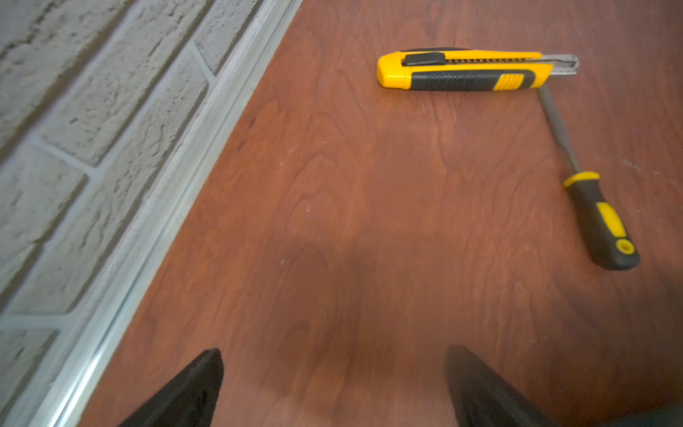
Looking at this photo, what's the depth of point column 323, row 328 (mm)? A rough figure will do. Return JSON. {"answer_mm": 157}
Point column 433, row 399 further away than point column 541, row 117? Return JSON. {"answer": false}
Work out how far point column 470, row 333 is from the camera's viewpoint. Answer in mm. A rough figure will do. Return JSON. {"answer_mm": 147}
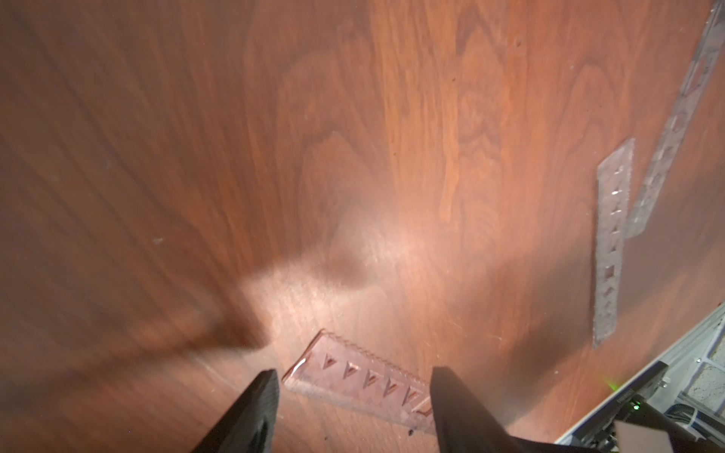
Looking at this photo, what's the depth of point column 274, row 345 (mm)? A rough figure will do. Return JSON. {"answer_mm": 110}
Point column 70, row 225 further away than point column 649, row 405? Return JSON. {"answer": false}
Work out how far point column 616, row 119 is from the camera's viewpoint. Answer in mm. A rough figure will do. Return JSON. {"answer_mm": 146}
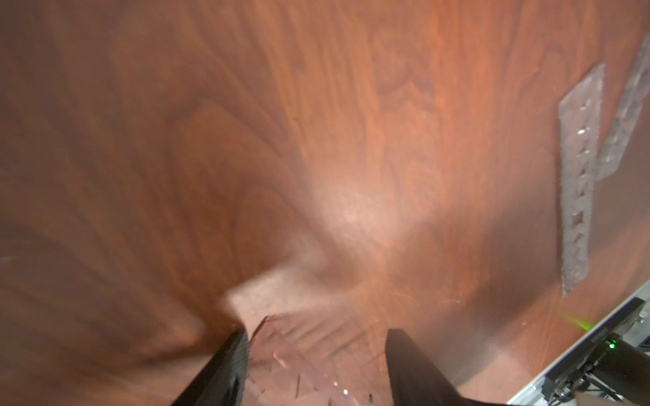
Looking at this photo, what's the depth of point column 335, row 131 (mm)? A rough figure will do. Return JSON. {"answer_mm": 80}
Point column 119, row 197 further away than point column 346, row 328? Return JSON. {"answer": false}
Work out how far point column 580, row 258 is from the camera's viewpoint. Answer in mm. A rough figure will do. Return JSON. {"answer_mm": 203}
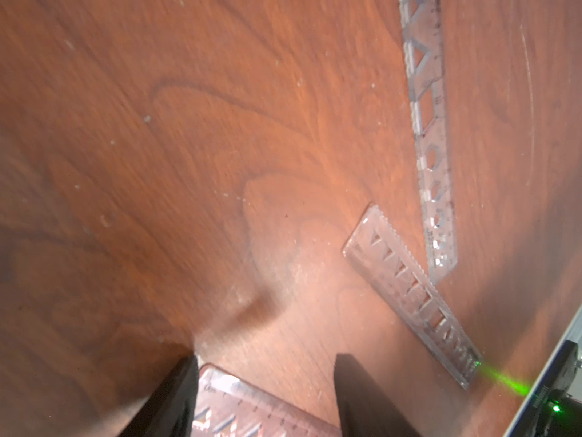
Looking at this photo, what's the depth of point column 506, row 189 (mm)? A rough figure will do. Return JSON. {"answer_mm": 201}
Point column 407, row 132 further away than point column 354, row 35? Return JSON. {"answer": true}
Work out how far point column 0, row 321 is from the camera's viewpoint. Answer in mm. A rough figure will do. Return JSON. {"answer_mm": 61}
